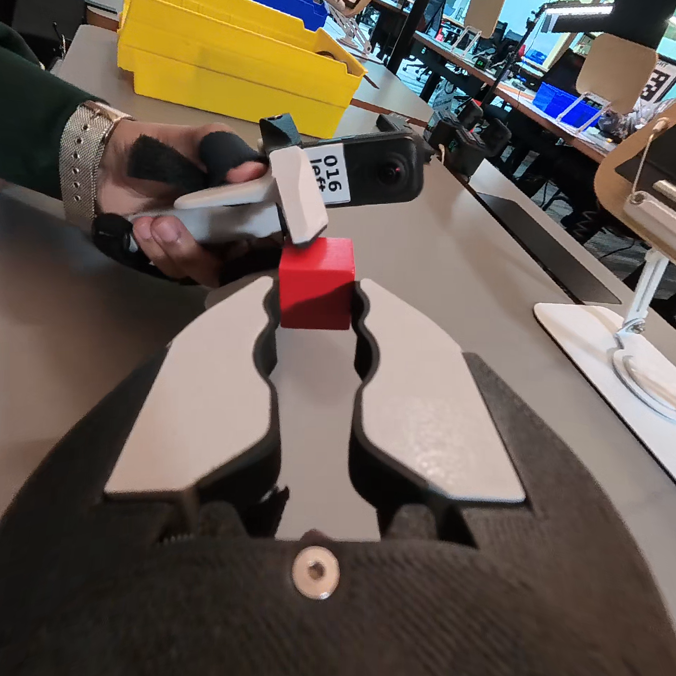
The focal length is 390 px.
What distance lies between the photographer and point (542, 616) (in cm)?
5.2

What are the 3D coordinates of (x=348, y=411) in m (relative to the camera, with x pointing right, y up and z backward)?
(0.006, -0.045, -0.253)

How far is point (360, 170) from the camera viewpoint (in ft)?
0.82

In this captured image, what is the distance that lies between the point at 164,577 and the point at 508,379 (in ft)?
1.09

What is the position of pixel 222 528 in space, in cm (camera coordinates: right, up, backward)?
(-1.8, -2.8, -6.0)

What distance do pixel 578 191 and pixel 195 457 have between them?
7.026ft

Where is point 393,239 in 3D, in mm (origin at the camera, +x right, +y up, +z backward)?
(61, 112, -427)

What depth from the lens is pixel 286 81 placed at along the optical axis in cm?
45.5

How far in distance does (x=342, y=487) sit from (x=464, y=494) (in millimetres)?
162

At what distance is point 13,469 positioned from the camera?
0.537 feet

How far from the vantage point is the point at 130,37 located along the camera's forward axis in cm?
37.1

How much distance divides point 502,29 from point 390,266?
16.953ft

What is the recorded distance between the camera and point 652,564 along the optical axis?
0.881 feet

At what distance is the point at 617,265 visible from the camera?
2.62 m

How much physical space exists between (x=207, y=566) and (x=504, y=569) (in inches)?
1.55

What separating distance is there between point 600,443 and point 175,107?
1.827ft

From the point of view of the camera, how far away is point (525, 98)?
6.721ft

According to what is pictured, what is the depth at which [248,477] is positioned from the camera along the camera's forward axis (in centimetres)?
7.2
